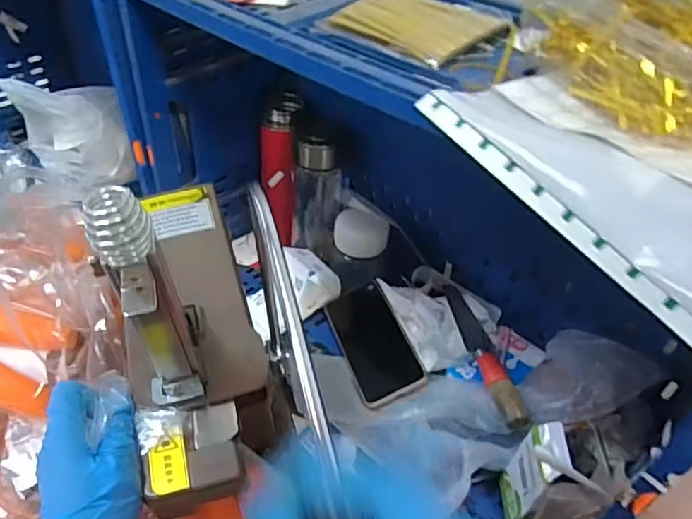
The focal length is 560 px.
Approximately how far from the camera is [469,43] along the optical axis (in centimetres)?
44.8

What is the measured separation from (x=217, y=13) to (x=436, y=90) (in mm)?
210

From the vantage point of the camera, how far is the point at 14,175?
2.966 ft

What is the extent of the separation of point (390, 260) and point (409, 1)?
315 millimetres

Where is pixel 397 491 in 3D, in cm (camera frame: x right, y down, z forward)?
(5.3, 24.1, 57.2)

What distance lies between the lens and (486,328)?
0.660 metres

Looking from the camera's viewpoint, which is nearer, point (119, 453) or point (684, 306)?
point (684, 306)

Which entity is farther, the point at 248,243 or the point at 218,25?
the point at 248,243

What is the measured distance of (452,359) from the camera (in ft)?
2.077

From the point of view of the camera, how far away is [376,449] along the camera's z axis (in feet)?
1.947

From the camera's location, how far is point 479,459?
545mm

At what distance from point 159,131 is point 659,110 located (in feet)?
1.611

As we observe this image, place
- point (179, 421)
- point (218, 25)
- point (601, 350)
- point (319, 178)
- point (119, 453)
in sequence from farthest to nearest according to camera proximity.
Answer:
point (319, 178) > point (601, 350) > point (218, 25) > point (179, 421) > point (119, 453)

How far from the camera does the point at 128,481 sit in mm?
303

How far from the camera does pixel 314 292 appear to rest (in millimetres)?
746

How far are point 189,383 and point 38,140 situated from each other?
0.767 meters

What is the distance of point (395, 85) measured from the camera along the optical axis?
38.4 centimetres

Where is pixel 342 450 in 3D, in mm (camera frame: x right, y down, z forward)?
(-5, 215, 613)

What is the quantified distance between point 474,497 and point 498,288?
23.7 cm

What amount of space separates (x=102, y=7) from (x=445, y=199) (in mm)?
424

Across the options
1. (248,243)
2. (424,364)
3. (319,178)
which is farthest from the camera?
(248,243)

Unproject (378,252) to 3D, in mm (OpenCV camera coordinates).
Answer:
(38, -6, 720)

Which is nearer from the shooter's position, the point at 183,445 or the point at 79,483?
the point at 79,483
